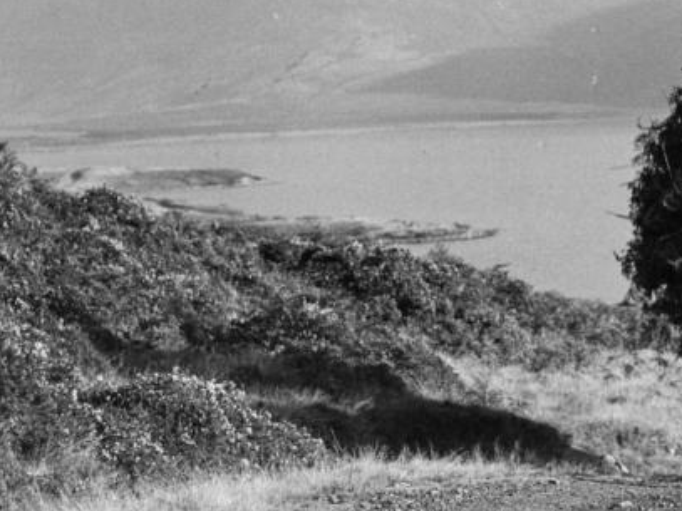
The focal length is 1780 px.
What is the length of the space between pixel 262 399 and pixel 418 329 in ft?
26.7

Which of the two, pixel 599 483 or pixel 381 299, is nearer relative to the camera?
pixel 599 483

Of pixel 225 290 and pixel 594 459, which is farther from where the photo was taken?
pixel 225 290

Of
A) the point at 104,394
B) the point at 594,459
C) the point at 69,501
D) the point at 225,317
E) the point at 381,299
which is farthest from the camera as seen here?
the point at 381,299

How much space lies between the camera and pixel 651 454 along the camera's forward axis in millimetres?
21718

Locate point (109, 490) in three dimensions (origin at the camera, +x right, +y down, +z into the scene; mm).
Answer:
(-1676, 1707, 13227)

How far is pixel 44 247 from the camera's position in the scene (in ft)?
77.5

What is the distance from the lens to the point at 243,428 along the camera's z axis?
1622 centimetres

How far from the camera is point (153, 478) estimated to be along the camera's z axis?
46.1ft

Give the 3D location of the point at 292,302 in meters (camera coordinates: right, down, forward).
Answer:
(-0.69, 0.67, 25.83)

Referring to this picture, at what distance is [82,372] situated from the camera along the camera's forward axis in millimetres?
18174

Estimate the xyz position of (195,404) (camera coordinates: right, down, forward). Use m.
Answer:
(-1.28, 1.32, 15.99)

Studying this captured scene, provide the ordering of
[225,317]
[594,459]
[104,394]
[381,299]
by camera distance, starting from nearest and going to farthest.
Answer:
1. [104,394]
2. [594,459]
3. [225,317]
4. [381,299]

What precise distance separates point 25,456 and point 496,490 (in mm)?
3608

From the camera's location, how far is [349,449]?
19230 mm

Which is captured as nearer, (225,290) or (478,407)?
(478,407)

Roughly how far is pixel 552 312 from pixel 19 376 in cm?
2021

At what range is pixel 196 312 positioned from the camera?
79.5ft

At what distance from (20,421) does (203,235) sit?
17.3m

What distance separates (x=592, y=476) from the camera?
14.7 m

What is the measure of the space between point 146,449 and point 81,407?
79 cm

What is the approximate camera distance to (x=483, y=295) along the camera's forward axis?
3219 cm

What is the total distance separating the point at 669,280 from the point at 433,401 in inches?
177
